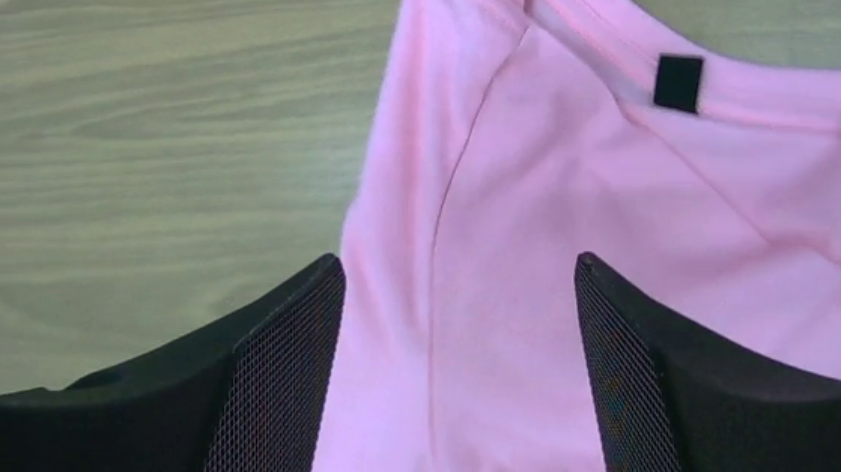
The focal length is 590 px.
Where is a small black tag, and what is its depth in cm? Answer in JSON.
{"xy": [677, 72], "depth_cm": 21.7}
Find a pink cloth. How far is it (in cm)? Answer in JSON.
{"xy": [784, 214], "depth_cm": 21.1}
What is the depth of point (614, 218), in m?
0.231
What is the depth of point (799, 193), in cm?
20.9
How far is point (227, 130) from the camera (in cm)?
28.6
